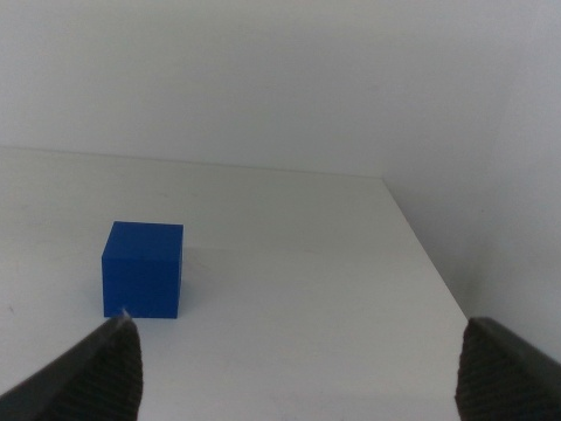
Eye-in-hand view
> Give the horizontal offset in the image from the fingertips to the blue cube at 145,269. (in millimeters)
left 95 mm
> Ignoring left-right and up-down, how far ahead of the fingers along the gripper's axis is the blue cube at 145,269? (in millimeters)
roughly 226 mm
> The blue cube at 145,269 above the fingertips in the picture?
yes
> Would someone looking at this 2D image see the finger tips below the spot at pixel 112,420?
no
